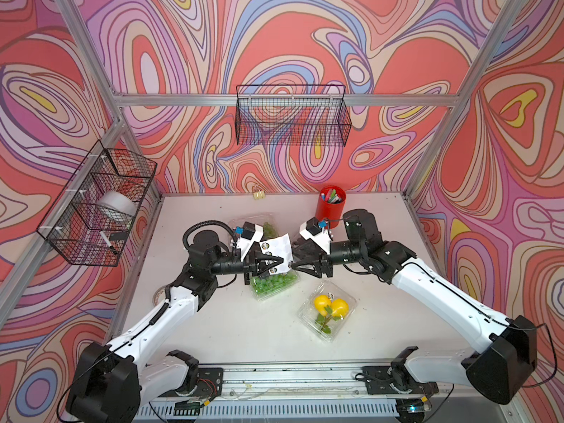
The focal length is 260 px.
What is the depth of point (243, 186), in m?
1.244
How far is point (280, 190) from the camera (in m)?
1.268
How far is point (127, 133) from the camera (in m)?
0.973
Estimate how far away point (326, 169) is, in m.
1.169
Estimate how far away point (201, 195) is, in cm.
127.0
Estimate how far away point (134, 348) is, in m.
0.435
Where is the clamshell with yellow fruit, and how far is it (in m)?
(328, 309), 0.826 m
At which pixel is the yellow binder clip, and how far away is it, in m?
(259, 194), 1.203 m
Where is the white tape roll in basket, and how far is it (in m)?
(118, 202), 0.752 m
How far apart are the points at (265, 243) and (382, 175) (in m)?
0.807
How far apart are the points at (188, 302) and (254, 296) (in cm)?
34.6
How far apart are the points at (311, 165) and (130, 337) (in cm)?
93.8
